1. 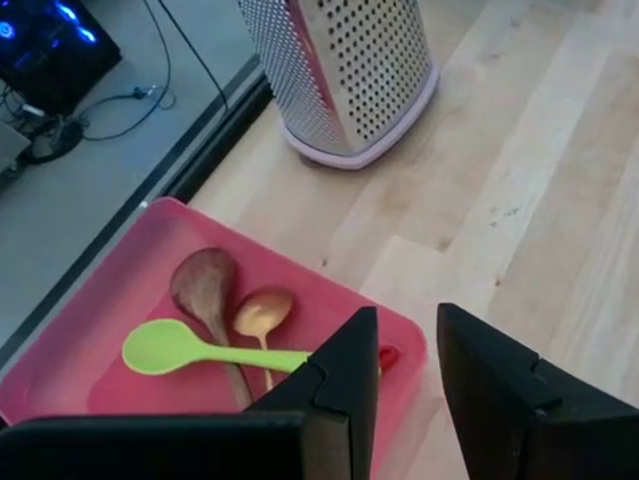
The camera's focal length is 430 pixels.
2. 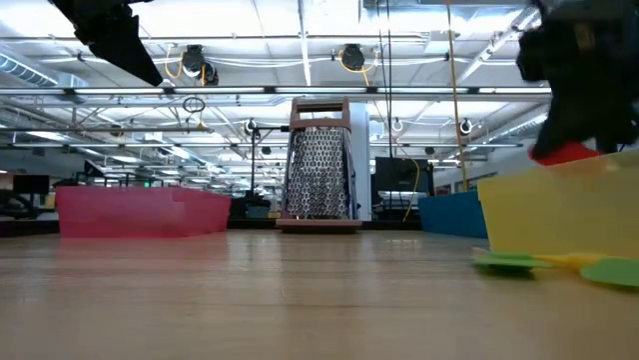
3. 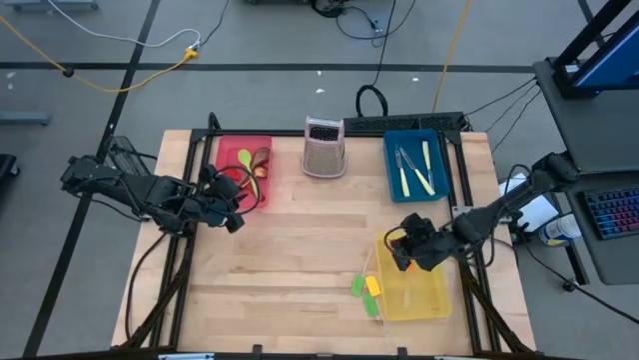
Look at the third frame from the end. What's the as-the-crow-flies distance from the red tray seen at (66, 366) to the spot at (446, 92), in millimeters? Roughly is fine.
424

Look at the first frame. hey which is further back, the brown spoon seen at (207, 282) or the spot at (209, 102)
spot at (209, 102)

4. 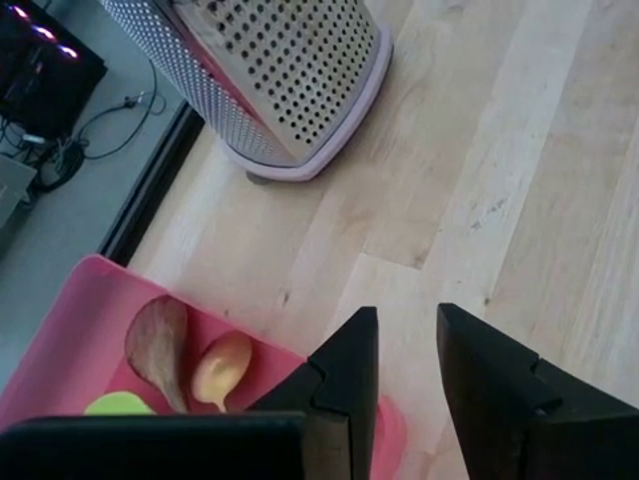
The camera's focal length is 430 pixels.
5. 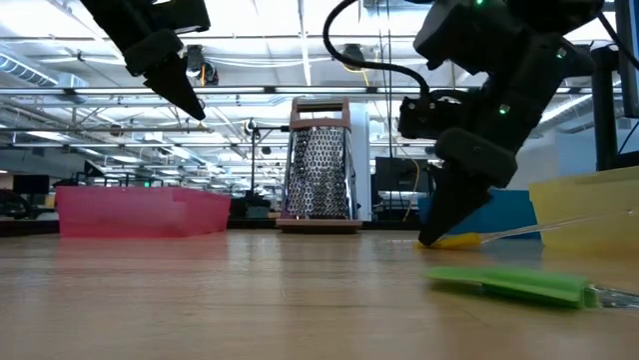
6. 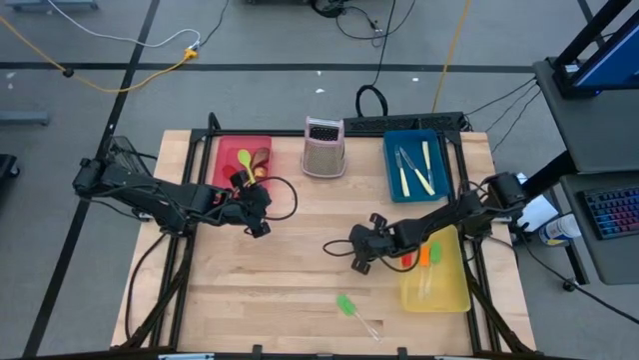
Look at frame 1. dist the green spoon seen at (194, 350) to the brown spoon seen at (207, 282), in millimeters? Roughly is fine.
57

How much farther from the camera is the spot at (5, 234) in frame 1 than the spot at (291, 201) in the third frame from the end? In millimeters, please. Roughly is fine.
1684

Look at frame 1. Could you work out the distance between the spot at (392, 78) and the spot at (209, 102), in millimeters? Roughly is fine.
1850

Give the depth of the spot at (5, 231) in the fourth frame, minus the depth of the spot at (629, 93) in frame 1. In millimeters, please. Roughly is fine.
1914

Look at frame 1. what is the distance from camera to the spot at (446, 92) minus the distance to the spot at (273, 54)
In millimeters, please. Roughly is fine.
83

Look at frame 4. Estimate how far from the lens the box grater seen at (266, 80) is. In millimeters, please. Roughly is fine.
271

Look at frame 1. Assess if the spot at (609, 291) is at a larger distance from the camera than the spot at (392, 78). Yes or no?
no

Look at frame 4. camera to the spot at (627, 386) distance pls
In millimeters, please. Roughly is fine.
208

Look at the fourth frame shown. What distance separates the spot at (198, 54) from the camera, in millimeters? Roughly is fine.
249

